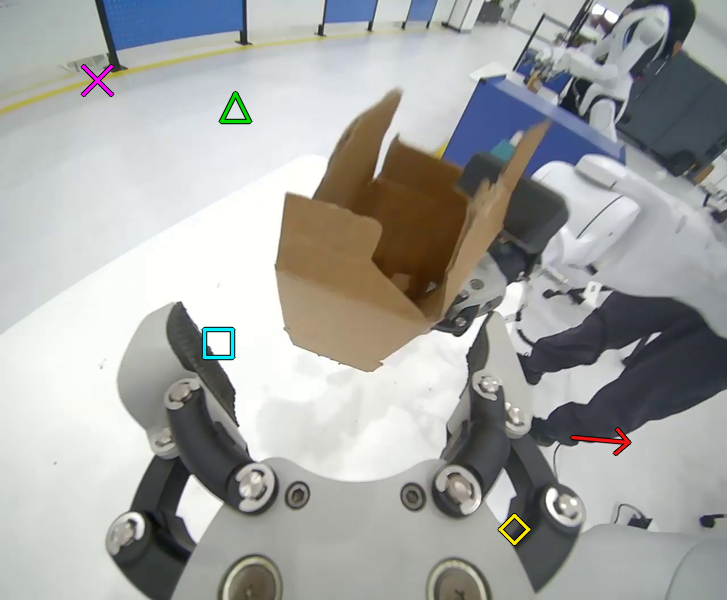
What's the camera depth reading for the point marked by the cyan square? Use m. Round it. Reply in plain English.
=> About 0.37 m from the camera.
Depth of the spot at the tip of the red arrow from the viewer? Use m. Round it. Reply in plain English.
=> Maybe 1.20 m.
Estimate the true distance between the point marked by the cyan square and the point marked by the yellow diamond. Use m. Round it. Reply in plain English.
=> Close to 0.38 m.
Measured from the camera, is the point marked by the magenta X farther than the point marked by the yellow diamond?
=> Yes
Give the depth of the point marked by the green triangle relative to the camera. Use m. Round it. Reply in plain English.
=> The depth is 1.98 m.
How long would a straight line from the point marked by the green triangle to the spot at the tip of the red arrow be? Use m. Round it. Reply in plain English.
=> Looks like 3.19 m.
